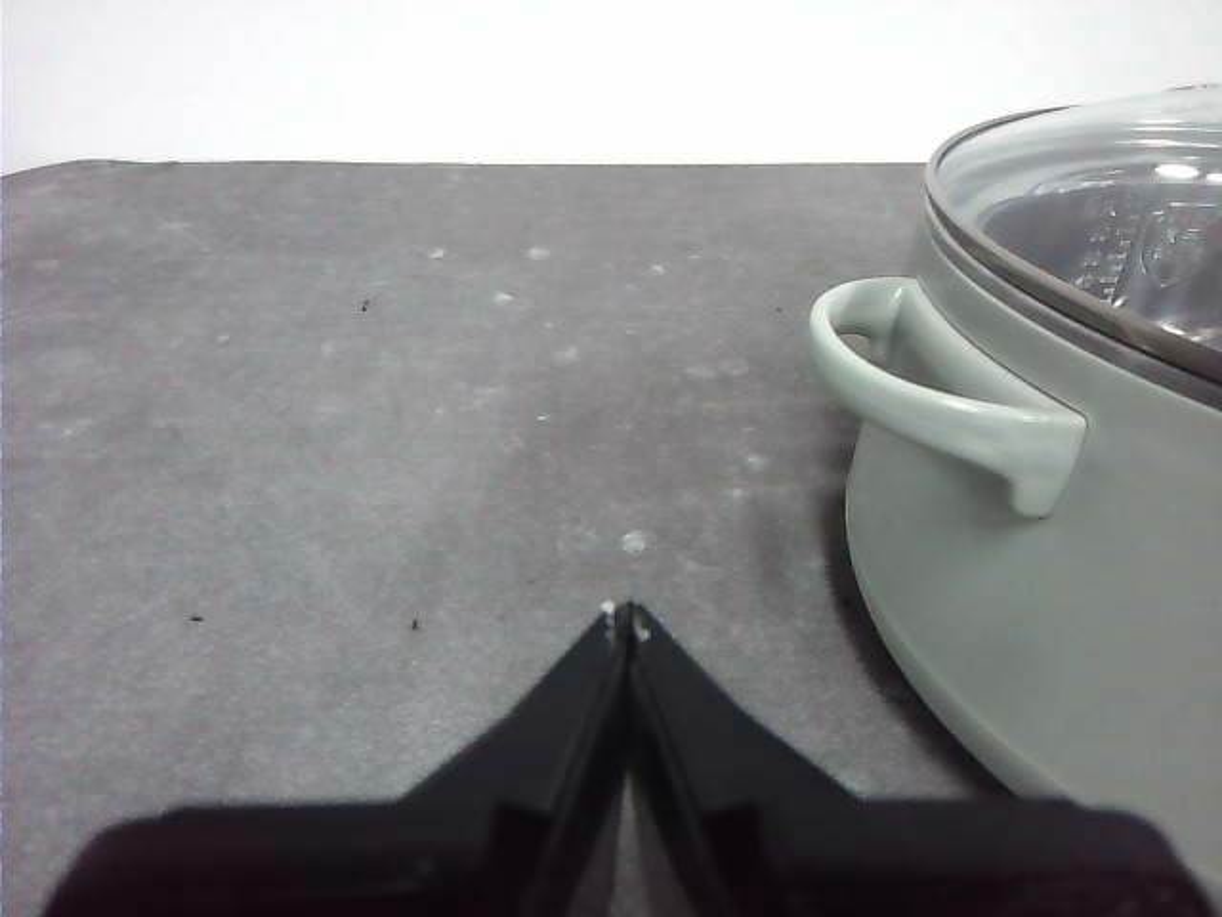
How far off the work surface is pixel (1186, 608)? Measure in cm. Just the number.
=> 9.6
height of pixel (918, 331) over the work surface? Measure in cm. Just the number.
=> 11.8
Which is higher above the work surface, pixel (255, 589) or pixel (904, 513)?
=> pixel (904, 513)
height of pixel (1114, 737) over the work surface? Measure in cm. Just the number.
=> 5.7
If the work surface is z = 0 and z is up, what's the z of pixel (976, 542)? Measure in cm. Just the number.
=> 8.2
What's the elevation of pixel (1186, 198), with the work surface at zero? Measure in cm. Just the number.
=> 11.7
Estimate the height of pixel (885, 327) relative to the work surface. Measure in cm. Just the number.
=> 11.1
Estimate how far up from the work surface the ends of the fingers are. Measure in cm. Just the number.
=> 11.7
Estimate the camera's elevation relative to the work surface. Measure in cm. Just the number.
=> 21.5
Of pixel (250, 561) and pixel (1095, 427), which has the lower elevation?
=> pixel (250, 561)
